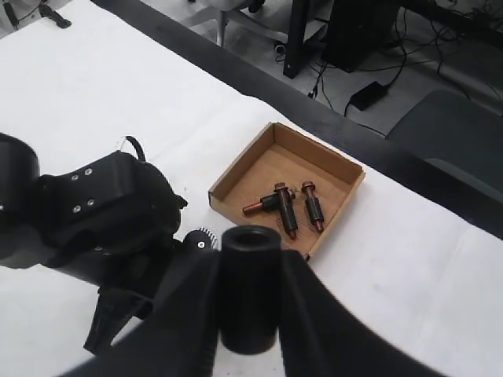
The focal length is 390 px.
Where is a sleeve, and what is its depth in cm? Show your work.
Pixel: (247, 314)
Edges: (247, 354), (251, 226)
Apparent size = √((251 - 247)² + (354 - 226)²) = 128 px
Physical size ≈ 3.6 cm
Depth = focal length × physical size / apparent size = 390 × 3.6 / 128 = 11.0 cm
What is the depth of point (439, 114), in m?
1.06
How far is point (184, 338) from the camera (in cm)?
7.2
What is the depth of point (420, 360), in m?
0.43
